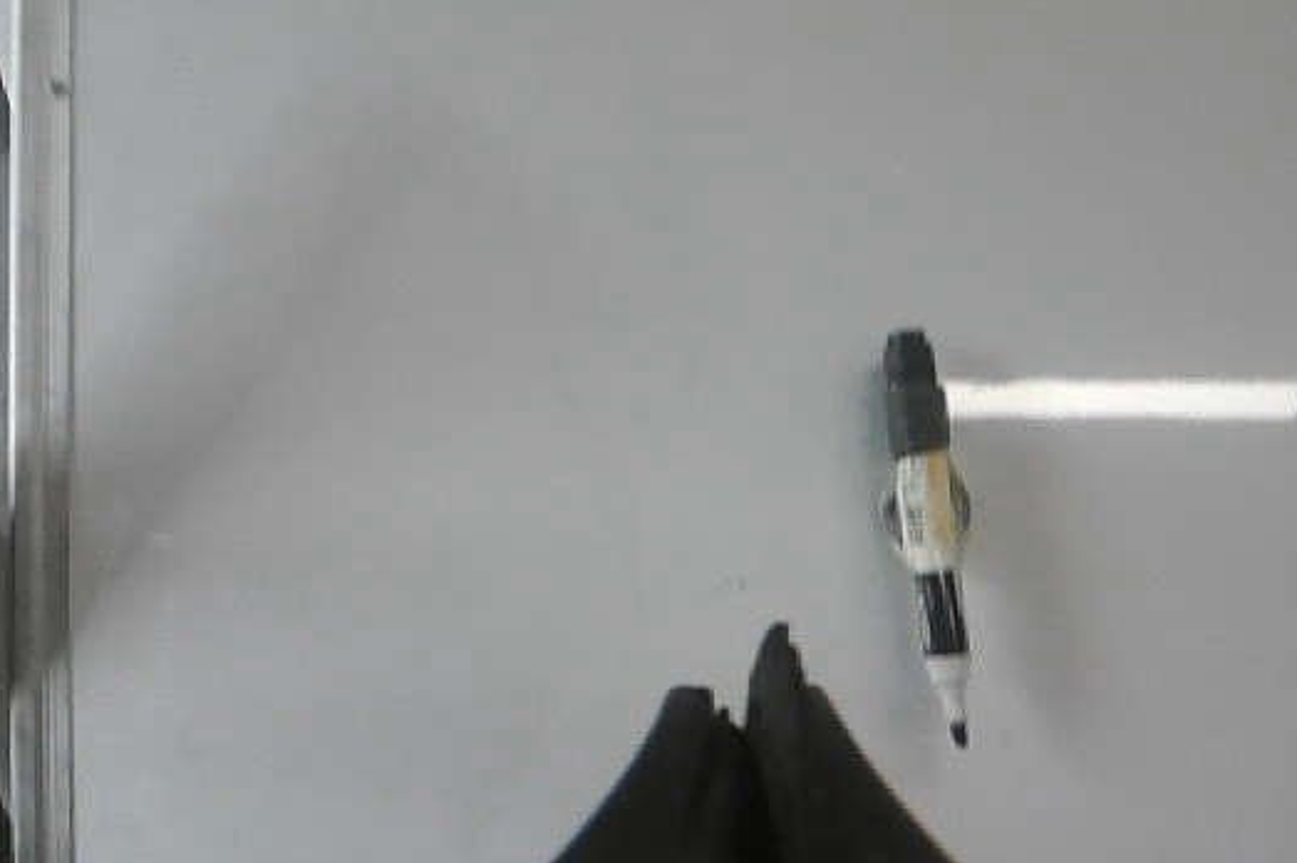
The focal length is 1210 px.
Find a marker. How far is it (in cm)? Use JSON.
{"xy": [916, 402], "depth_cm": 38.2}
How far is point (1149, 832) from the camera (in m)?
0.409
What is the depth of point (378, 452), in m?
0.419
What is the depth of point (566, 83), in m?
0.413
